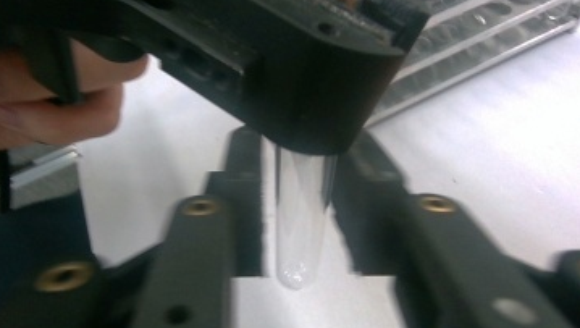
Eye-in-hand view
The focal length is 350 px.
- ok so pixel (416, 121) and pixel (117, 256), which one is further away from the camera in this shot
- Pixel (416, 121)
- Which is closer to where the photo was taken from, pixel (454, 115) or pixel (100, 113)?
- Pixel (100, 113)
- Depth estimate for pixel (311, 306), please. Measure in m. Roughly is fine.
- 0.18 metres
- What distance separates pixel (254, 293) from pixel (311, 306)? Measure in m. Roughly is fine.
- 0.03 metres
- Range to pixel (254, 293)? Measure in m. Roughly is fine.
- 0.19 metres
- Give me the depth of pixel (88, 71). Measure in m. Roughly is fine.
- 0.12 metres
